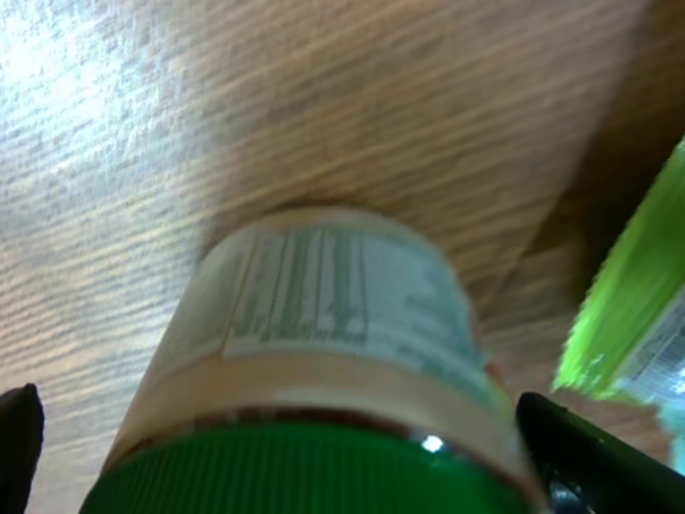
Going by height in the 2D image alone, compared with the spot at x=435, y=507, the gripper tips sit higher.
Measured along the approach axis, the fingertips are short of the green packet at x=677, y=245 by 0.011 m.
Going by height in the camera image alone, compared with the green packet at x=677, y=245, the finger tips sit lower.
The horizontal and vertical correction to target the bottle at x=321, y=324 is 0.007 m to the right and 0.024 m up.
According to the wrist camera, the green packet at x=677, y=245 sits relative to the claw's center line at 0.030 m up.
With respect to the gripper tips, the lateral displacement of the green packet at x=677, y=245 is 0.073 m to the right.
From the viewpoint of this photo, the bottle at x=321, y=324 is 0.080 m away.
